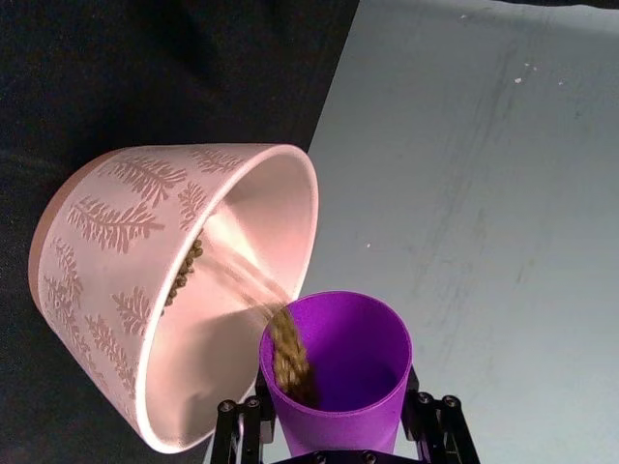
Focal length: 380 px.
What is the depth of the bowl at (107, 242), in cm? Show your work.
True span ≈ 9.6 cm
Edges: (104, 394), (223, 144)
Span in pixels = √((223 − 104)² + (394 − 144)²) = 277 px
Distance = focal length × true span ÷ span in pixels = 380 × 9.6 ÷ 277 = 13.2 cm
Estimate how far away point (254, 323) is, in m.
0.222
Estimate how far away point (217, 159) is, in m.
0.130
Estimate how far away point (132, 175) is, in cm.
13.6
